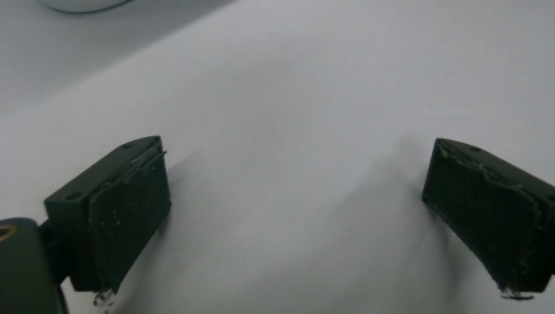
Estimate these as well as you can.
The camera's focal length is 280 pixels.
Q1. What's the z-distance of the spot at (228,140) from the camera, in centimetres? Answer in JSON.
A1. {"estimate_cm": 10.4}

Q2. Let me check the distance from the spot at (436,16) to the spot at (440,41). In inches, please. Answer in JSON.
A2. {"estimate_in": 0.6}

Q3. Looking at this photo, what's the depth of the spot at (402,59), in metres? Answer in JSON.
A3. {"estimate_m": 0.124}

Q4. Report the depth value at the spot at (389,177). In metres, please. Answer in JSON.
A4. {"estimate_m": 0.101}

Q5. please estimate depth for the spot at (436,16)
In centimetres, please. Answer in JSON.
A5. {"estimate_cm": 13.6}

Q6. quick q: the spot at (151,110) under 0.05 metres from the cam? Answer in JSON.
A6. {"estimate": false}

